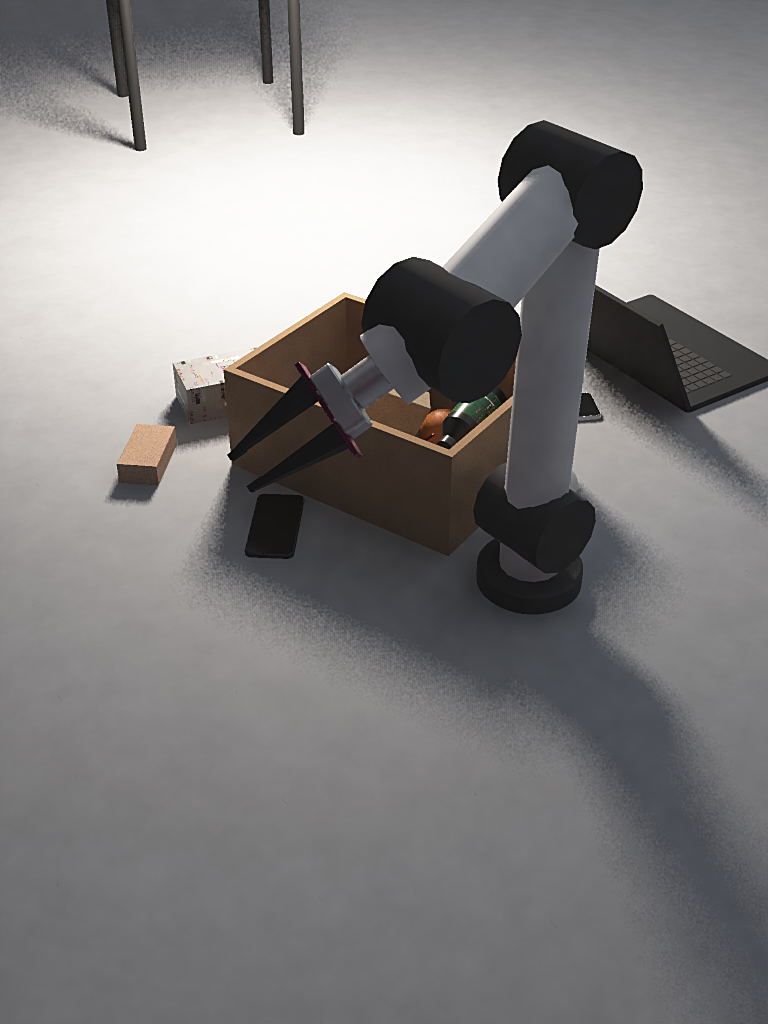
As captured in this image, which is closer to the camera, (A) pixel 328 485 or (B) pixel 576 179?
(B) pixel 576 179

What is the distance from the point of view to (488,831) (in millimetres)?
1456

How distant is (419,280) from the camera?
50.57 inches

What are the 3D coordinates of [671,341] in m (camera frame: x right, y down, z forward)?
(0.508, -0.302, 2.312)

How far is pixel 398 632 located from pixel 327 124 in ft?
6.087

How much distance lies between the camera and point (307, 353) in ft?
6.814

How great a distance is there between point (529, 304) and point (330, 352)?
0.657 metres

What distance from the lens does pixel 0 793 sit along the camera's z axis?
1500mm

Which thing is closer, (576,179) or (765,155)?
(576,179)

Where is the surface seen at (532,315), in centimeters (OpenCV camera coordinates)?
(17.4, -23.0, 153.1)

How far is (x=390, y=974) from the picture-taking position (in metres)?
1.311

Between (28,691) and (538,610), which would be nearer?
(28,691)

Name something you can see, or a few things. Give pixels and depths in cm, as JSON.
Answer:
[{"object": "laptop", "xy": [651, 356], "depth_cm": 209.8}, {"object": "phone", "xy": [275, 526], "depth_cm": 189.0}]

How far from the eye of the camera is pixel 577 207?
1.400 m

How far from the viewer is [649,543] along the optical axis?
1.870 m

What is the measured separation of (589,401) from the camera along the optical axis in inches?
85.09

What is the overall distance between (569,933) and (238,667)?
1.794 feet

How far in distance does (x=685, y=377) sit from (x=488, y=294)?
1.033 meters
